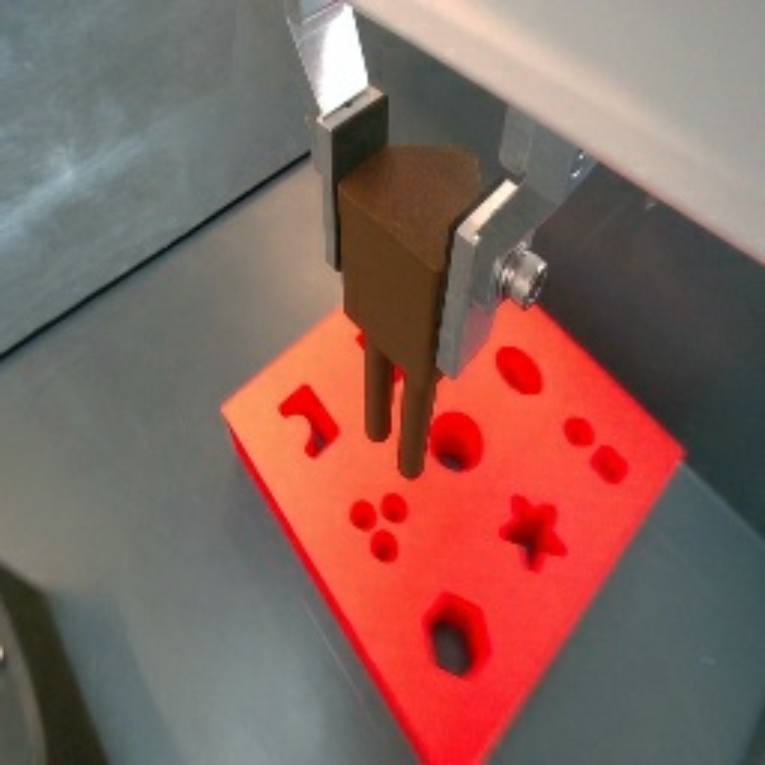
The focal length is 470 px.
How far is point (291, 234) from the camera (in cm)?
47.0
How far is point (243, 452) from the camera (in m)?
0.331
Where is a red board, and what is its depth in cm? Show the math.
Position in the image: (539, 473)
Opposite edges: (330, 602), (590, 359)
Size in the image = sqrt((590 - 330)^2 + (602 - 359)^2) = 356 px
True size ≈ 22.9 cm
Distance = focal length * true size / size in the image = 470 * 22.9 / 356 = 30.2 cm
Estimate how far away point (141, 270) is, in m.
0.446
